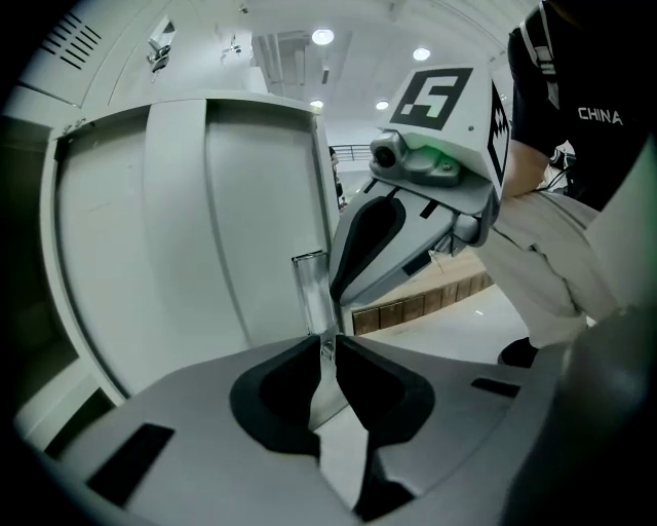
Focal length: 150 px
Question: distance between the point at 446,339 and the point at 427,218? I need it in millimeters. No need to be exact. Reply in plain English.
Answer: Looks like 485 mm.

Question: How far is the point at 446,339 from where the picture was taken? I need it in millimeters. No need to be exact. Reply in plain English.
Answer: Maybe 372 mm.

Question: What's the z-distance of the point at 451,198 from the camera? I need it in millimeters. No need to be exact. Reply in plain English.
Answer: Maybe 75 mm.

Question: How far does the camera sit from the point at 438,271? I need it in millimeters. No need to be exact. Reply in plain English.
Answer: Maybe 574 mm.

Question: What depth would a depth sensor at the camera report for the point at 415,280? I need it in millimeters. No need to be exact. Reply in plain English.
Answer: The point at 415,280 sits about 546 mm away.

Question: The point at 427,218 closer than 40 mm to the lens?
Answer: no

Question: Estimate depth: the point at 411,339. I need it in millimeters. No need to be exact. Reply in plain English.
Answer: Looks like 406 mm.

Question: How far are the point at 411,339 and the point at 441,220 from each other? I need it in millimeters. No need to be exact. Reply in plain English.
Answer: That's roughly 455 mm.

